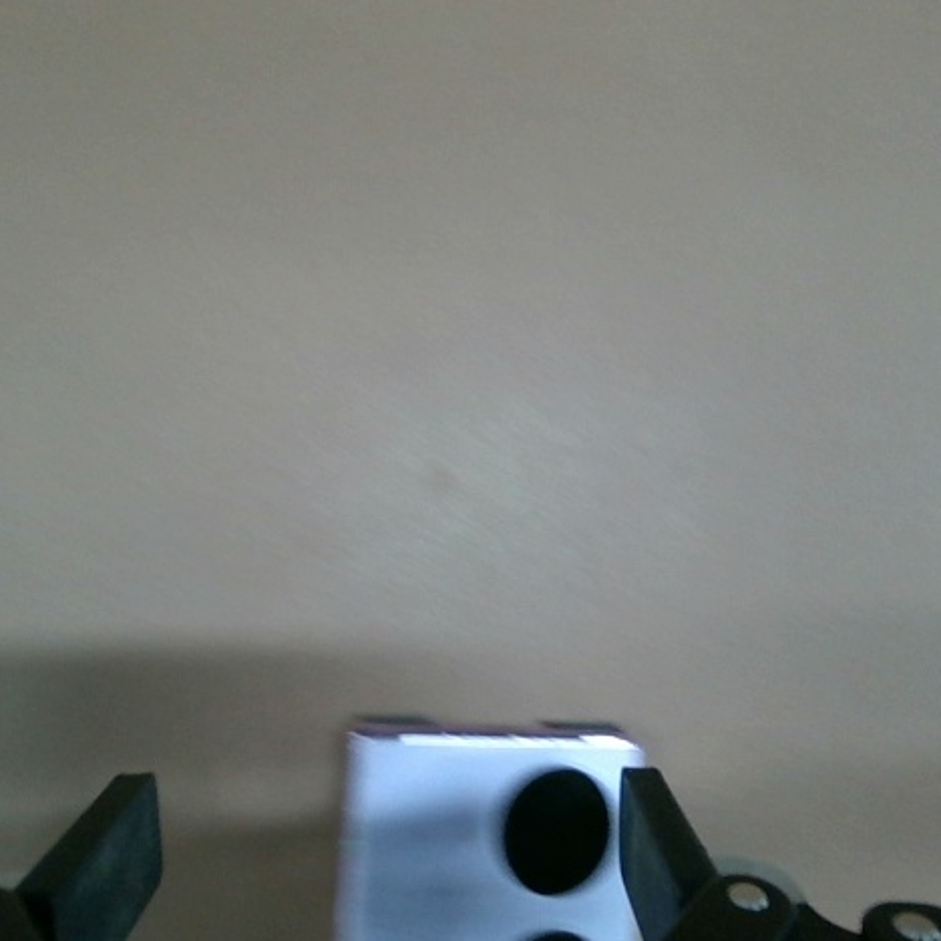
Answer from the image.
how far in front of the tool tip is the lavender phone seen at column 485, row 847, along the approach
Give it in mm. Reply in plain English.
Along where the gripper points, the separation between its tips and the lavender phone seen at column 485, row 847 is 37 mm.
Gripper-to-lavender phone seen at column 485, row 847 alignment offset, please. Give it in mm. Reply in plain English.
Aligning the claw with the lavender phone seen at column 485, row 847 in the end effector's frame takes 22 mm right and 35 mm down.
